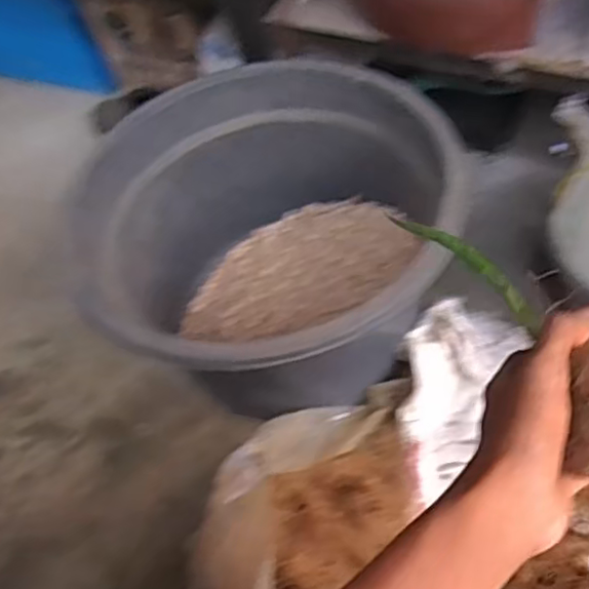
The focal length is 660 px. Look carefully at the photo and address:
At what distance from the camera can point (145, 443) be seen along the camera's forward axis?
3.353 feet

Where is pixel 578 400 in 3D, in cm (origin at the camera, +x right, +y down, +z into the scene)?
(14.1, 5.3, 31.1)

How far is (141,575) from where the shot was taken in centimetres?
87.5

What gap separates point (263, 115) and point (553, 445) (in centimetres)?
78.7

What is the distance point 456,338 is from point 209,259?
471 mm

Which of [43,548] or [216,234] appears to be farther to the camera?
[216,234]

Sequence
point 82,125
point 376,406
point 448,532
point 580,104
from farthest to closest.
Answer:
1. point 82,125
2. point 376,406
3. point 580,104
4. point 448,532

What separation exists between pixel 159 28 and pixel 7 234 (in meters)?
0.457

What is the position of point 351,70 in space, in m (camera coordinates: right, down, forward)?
(0.085, -0.311, 0.961)

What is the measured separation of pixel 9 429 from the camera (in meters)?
1.086

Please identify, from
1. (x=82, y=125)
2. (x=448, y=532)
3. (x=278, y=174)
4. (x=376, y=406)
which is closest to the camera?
(x=448, y=532)

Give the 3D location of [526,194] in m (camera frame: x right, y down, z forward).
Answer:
(0.435, -0.186, 1.209)

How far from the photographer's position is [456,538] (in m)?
0.285

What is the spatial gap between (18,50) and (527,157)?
3.323 ft

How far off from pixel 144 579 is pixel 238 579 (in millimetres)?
241

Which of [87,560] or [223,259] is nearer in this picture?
[87,560]

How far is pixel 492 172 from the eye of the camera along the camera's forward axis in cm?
121.0

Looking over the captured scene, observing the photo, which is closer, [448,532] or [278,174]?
[448,532]

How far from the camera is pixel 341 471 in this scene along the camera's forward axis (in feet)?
2.637

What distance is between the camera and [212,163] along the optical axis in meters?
1.120

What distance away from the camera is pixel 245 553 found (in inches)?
27.02

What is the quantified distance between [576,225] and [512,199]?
450mm

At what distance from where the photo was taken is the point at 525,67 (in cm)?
82.9
